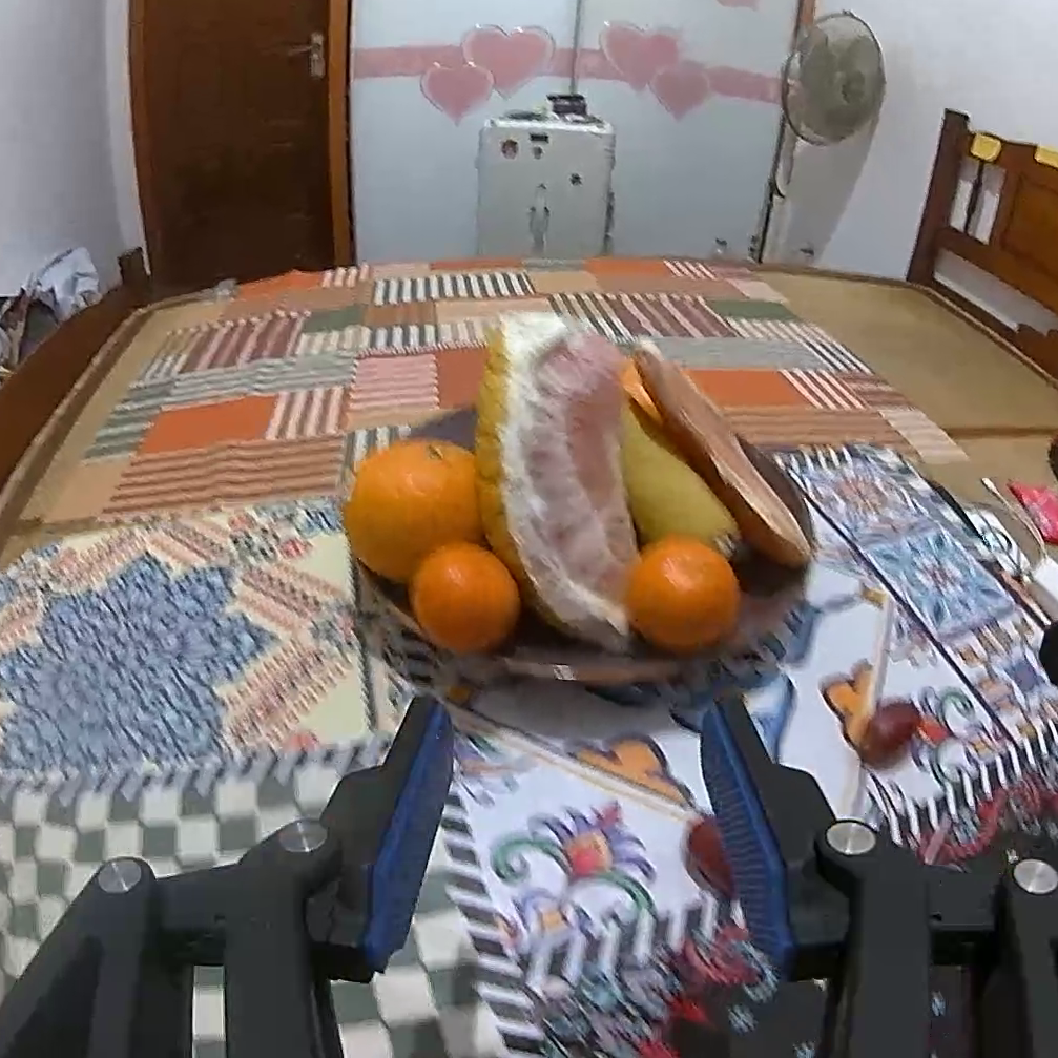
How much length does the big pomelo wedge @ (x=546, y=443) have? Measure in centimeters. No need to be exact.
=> 11
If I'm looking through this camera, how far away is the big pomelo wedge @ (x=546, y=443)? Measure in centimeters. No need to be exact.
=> 21
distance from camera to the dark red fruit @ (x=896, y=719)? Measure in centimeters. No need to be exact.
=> 21
